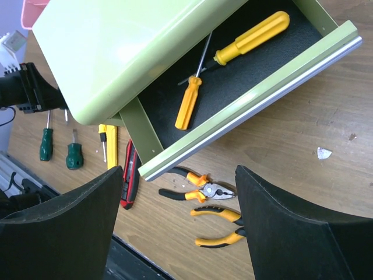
farther target (the orange-handled screwdriver at <189, 105>, the yellow-handled screwdriver at <250, 36>): orange-handled screwdriver
the yellow-handled screwdriver at <250, 36> real-world length (centimeters): 10.6
breadth of the yellow-handled screwdriver at <250, 36> (centimeters): 1.9
direct distance the yellow-handled screwdriver at <250, 36>–the orange-handled screwdriver at <189, 105> (centimeters): 10.3
